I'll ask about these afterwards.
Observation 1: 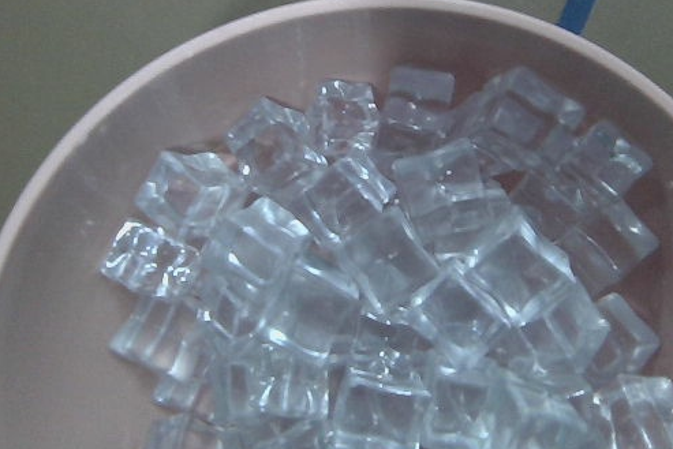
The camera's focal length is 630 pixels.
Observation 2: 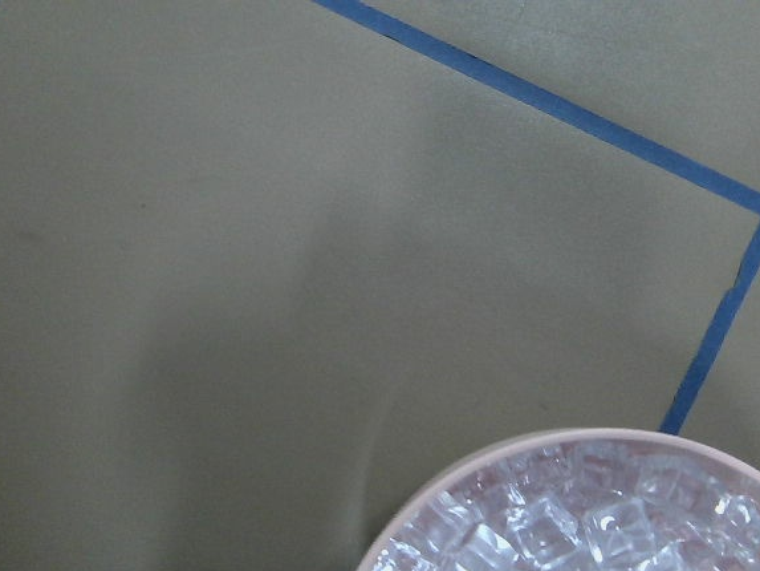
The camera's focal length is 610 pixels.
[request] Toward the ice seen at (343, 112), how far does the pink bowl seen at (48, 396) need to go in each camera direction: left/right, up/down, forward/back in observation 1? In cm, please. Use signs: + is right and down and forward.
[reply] [+8.1, -8.0, +2.5]
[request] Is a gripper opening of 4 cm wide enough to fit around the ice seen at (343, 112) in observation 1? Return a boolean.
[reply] true
